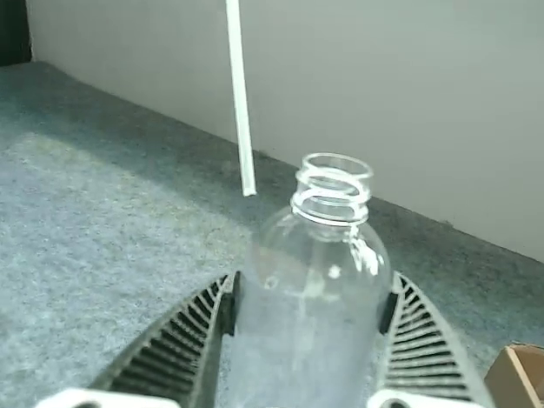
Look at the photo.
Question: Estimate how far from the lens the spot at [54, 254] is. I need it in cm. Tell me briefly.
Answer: Looking through the camera, the spot at [54, 254] is about 30.9 centimetres away.

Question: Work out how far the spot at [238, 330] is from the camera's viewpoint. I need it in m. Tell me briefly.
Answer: The spot at [238, 330] lies at roughly 0.121 metres from the camera.

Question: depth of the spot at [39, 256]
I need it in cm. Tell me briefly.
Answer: Relative to the camera, the spot at [39, 256] sits at a depth of 30.5 centimetres.

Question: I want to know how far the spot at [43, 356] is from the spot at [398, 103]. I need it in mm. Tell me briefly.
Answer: From the spot at [43, 356] to the spot at [398, 103] it is 394 millimetres.

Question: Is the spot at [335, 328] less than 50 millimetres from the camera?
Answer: no

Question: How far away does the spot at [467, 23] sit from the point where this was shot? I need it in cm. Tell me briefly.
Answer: Measured from the camera, the spot at [467, 23] is 37.4 centimetres away.

